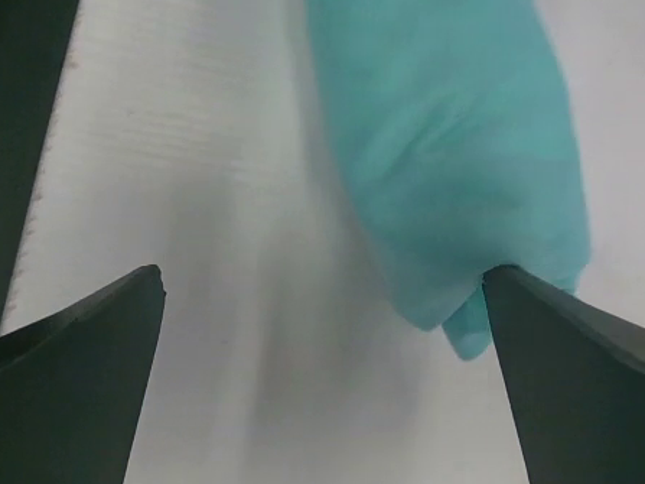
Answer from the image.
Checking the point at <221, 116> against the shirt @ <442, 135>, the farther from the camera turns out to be the point at <221, 116>.
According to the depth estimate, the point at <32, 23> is 17.8 centimetres from the camera.
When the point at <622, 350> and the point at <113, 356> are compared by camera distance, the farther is the point at <113, 356>.
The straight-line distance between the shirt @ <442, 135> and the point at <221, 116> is 8.0 centimetres.
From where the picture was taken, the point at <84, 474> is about 10.4 centimetres away.
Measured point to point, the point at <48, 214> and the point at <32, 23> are 6.2 centimetres apart.
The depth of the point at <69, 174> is 18.4 centimetres.
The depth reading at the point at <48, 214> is 18.4 centimetres.
